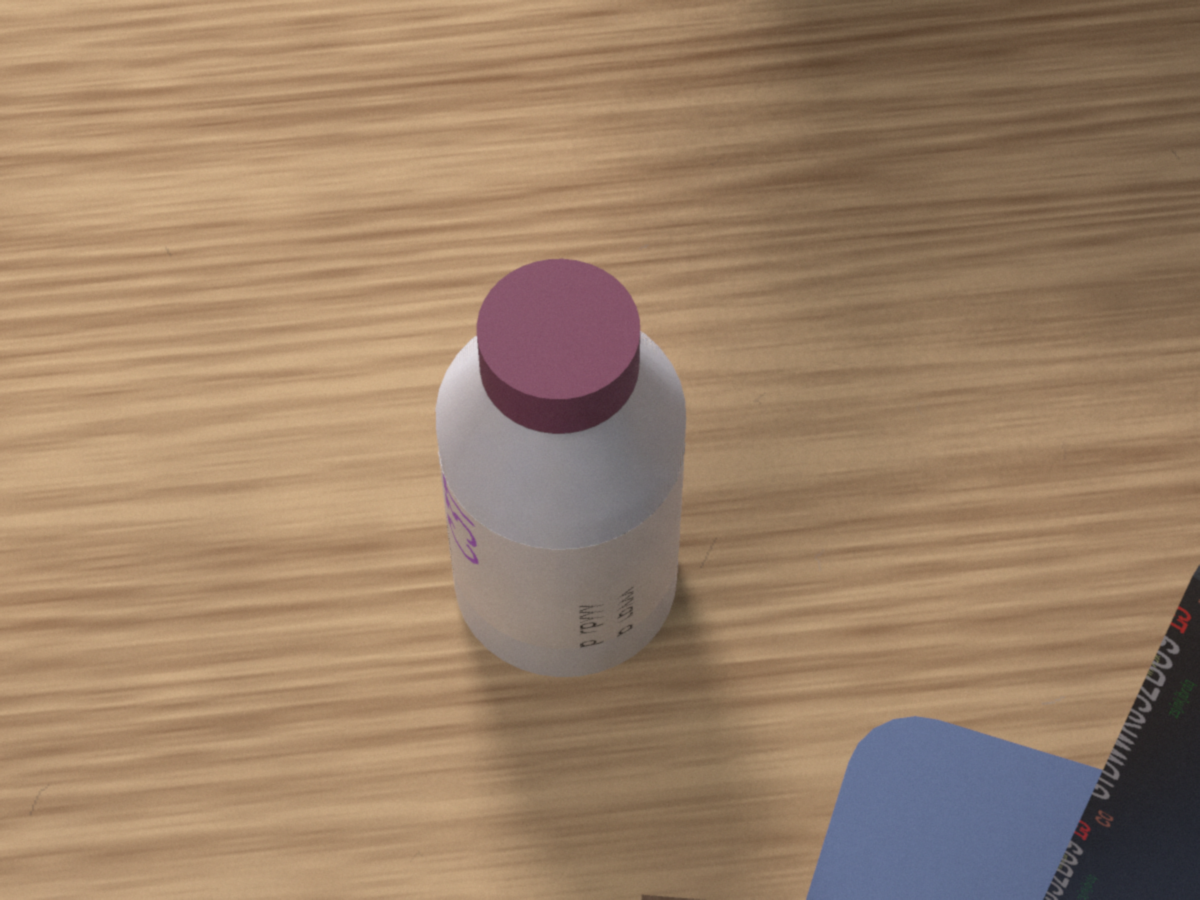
Operator: Let's figure out how wide the bottle is. (Unit: cm) Format: JSON
Robot: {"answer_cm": 4.7}
Operator: What distance is the bottle from the camera at, in cm? Format: JSON
Robot: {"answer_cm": 48.4}
